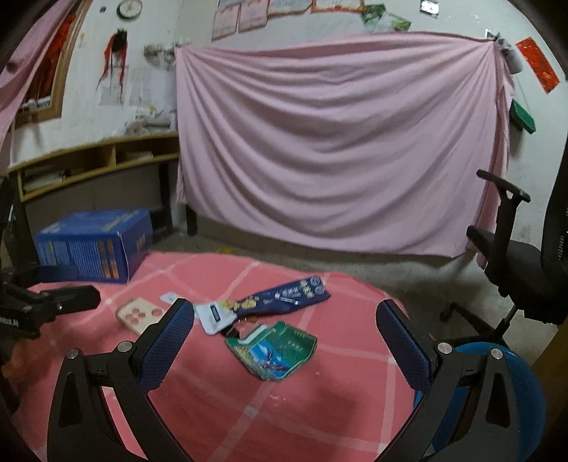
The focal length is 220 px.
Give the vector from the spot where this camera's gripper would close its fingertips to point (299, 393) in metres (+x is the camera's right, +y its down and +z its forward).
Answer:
(0.012, 0.086, 0.010)

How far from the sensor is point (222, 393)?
0.132 meters

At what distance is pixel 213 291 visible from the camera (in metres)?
0.260

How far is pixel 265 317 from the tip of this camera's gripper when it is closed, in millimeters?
113

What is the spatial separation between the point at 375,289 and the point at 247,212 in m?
0.903

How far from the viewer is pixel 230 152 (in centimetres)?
102.8

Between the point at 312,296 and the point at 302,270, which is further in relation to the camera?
the point at 302,270

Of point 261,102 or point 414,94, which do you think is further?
point 261,102

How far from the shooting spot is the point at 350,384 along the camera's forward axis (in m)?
0.146

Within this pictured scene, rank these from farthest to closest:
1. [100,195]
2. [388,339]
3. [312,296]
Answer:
[100,195]
[312,296]
[388,339]

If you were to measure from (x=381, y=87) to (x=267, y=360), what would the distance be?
973mm

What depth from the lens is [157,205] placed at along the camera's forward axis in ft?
4.596

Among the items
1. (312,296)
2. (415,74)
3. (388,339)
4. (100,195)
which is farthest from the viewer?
(100,195)

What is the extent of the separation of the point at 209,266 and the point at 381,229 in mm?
820

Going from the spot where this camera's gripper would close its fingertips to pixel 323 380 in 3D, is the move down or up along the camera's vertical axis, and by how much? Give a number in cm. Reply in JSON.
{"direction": "down", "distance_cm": 8.4}

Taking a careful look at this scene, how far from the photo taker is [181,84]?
0.945 metres

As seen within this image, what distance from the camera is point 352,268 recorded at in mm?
1073

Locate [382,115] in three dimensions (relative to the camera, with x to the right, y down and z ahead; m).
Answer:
(0.406, -0.494, 0.722)

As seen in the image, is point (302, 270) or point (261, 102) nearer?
point (261, 102)

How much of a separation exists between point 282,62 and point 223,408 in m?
1.124

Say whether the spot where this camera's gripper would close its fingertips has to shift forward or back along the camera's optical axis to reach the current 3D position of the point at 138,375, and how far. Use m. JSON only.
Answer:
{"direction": "back", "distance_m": 0.077}

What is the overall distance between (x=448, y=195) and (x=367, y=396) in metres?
0.937

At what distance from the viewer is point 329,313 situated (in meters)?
0.236

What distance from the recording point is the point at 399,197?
82.7cm

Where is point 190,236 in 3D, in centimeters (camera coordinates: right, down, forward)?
(-64.1, -0.7, 143.3)

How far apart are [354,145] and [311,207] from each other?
1.126ft

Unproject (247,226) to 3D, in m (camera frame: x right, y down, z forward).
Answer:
(-0.181, -0.056, 1.135)
